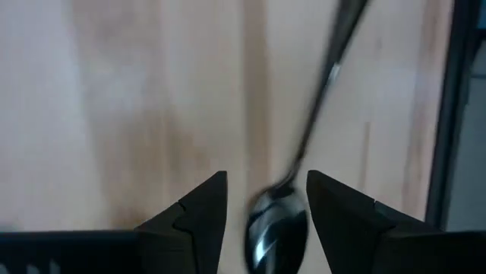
Q: How close are the fingertips to the dark-handled spoon at 304,152, distance-wise? In cm, please. Roughly is fine. Say it as you would aloud.
A: six centimetres
